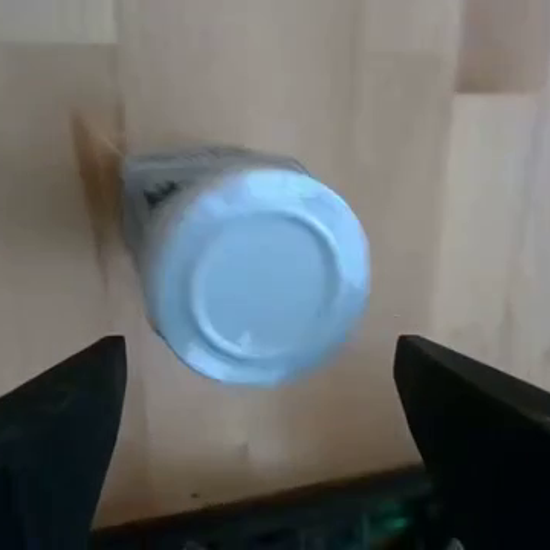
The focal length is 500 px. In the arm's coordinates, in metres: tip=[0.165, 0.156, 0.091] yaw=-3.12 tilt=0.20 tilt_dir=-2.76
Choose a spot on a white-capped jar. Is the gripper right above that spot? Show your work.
White-capped jar: pixel (245, 237)
Spot straight below the gripper: (271, 361)
Error right in the picture ≈ -0.007 m
Error up in the picture ≈ 0.028 m
Picture right, in the arm's axes = (cos(yaw), sin(yaw)) = (cos(-3.12), sin(-3.12)) = (-1.000, -0.022)
Picture up, in the arm's axes = (-sin(yaw), cos(yaw)) = (0.022, -1.000)
Move = error right * picture right + error up * picture up = -0.007 * (-1.000, -0.022) + 0.028 * (0.022, -1.000) = (0.008, -0.028) m
Target = tip + move = (0.165, 0.156) + (0.008, -0.028) = (0.173, 0.128) m
Distance to move = sqrt(0.008^2 + (-0.028)^2) = 0.029 m
Lined up (within 0.02 m)? 0.029 >= 0.02, so no
